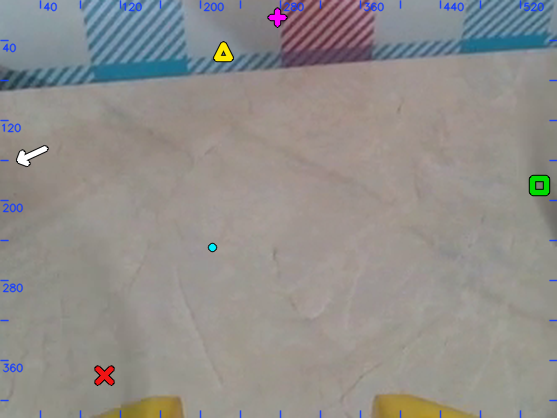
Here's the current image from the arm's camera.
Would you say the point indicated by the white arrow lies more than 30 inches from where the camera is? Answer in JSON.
{"answer": false}
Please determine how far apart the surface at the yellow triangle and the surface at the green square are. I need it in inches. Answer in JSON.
{"answer_in": 12.3}
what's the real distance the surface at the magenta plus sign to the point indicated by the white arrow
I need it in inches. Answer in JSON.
{"answer_in": 10.5}
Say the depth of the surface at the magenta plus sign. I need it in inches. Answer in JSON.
{"answer_in": 23.1}
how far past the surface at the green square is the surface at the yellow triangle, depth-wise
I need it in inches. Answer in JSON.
{"answer_in": 7.5}
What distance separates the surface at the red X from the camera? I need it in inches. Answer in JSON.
{"answer_in": 11.7}
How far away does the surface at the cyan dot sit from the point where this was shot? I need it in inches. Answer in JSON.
{"answer_in": 14.4}
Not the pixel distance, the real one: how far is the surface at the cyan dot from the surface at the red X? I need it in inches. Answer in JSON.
{"answer_in": 3.8}
